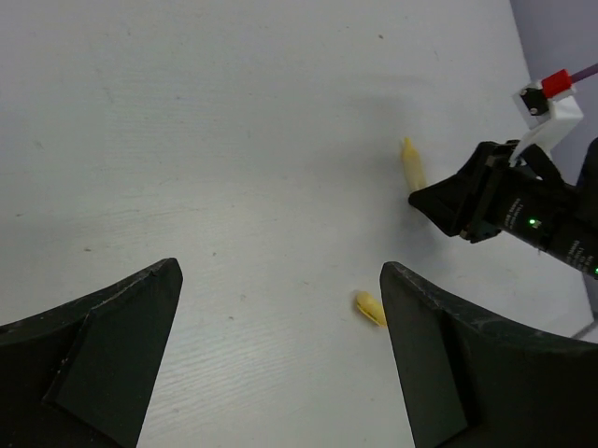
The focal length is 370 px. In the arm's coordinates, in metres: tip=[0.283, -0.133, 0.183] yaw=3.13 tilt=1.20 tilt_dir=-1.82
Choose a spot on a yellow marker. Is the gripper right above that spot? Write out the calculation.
Yellow marker: at (366, 303)
Where the gripper would land: (175, 292)
Offset right in the picture: about 0.183 m
Offset up in the picture: about -0.005 m
Picture right, in the arm's axes = (cos(yaw), sin(yaw)) = (cos(3.13), sin(3.13)) = (-1.000, 0.012)
Picture up, in the arm's axes = (-sin(yaw), cos(yaw)) = (-0.012, -1.000)
Move = offset right * picture right + offset up * picture up = 0.183 * (-1.000, 0.012) + (-0.005) * (-0.012, -1.000) = (-0.183, 0.007) m
Goal = tip + move = (0.283, -0.133) + (-0.183, 0.007) = (0.100, -0.126) m
Distance to move = sqrt((-0.183)^2 + 0.007^2) = 0.183 m
Lined up (within 0.02 m)? 0.183 >= 0.02, so no
